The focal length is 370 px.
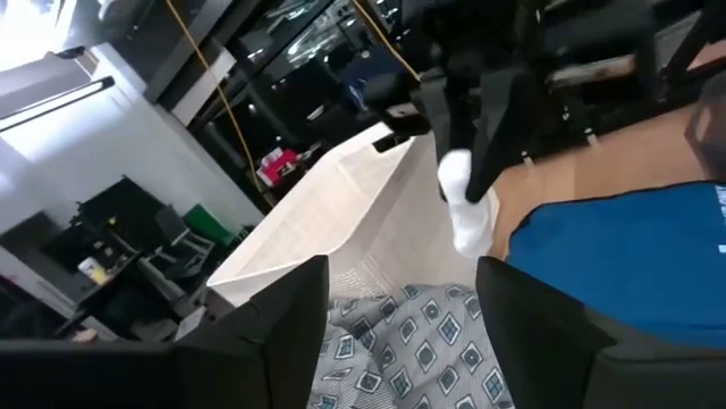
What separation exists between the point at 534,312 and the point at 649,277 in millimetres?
319

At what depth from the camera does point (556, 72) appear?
0.223 metres

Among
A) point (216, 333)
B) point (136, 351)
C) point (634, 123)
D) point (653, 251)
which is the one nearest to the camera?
point (136, 351)

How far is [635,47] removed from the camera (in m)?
0.206

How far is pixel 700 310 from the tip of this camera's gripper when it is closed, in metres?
0.299

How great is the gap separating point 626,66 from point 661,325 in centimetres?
20.6

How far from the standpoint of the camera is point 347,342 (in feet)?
0.821

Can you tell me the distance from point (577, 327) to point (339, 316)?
0.850ft

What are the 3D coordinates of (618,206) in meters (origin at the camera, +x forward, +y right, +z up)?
(0.390, 0.271, 0.001)

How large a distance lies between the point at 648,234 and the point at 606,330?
359 millimetres

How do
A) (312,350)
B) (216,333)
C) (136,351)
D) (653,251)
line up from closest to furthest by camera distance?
(136,351) → (216,333) → (312,350) → (653,251)

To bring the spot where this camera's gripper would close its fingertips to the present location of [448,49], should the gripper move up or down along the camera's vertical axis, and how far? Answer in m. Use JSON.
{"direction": "up", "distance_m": 0.117}

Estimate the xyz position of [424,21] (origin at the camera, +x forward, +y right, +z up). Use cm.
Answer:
(21.8, 3.5, 11.1)

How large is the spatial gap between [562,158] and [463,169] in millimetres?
504

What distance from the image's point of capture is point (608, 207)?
0.397m

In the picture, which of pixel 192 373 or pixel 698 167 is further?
pixel 698 167

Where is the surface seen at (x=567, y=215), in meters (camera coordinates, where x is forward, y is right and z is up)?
(0.422, 0.232, -0.009)

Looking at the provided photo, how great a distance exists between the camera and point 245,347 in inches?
2.20

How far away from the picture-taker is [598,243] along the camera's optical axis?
1.208 ft

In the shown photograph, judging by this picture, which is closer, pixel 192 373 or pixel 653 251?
pixel 192 373

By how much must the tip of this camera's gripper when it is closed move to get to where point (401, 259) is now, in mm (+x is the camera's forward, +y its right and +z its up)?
(267, 25, -34)

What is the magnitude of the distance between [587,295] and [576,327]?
0.323 meters

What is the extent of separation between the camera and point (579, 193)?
1.716 ft

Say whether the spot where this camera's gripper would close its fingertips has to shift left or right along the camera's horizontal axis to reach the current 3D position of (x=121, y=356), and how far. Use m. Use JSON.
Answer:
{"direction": "left", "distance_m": 0.034}

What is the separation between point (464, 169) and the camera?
0.653ft

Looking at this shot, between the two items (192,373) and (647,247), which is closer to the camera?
(192,373)

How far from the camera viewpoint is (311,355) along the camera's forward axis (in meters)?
0.084
